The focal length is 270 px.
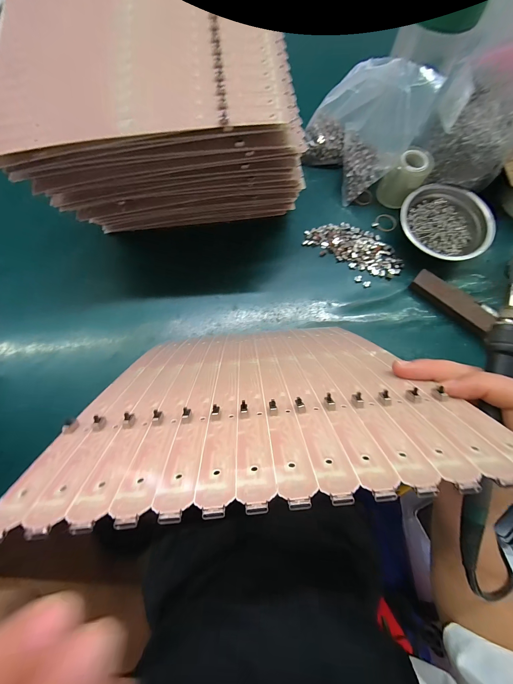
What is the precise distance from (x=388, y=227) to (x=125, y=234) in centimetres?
43.2

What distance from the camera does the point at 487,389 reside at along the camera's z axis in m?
0.154

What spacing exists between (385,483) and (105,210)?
0.402 m

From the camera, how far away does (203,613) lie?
23.8 cm

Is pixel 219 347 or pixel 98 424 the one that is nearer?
pixel 98 424

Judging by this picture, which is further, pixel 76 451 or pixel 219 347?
pixel 219 347

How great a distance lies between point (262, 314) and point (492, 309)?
33.4cm

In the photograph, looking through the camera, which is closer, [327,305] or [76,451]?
[76,451]

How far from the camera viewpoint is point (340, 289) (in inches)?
16.00

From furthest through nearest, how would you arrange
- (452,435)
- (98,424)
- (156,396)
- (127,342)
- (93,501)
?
(127,342)
(156,396)
(98,424)
(452,435)
(93,501)

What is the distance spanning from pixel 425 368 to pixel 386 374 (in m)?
0.026

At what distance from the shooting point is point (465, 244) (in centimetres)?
41.6

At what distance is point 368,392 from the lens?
0.177m

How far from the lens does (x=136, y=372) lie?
23.7 cm

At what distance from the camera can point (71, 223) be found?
1.364 feet

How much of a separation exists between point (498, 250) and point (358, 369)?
1.364 ft

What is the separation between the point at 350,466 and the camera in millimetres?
120

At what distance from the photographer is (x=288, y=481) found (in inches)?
4.54

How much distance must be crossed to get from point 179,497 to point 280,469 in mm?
44

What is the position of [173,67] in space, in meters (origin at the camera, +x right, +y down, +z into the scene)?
(-0.079, -0.262, 0.259)

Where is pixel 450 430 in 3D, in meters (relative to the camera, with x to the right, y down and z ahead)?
(0.098, 0.045, 0.137)

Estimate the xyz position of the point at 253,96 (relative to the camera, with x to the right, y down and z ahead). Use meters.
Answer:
(-0.003, -0.222, 0.245)

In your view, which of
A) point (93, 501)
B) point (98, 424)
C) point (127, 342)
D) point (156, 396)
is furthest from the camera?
point (127, 342)
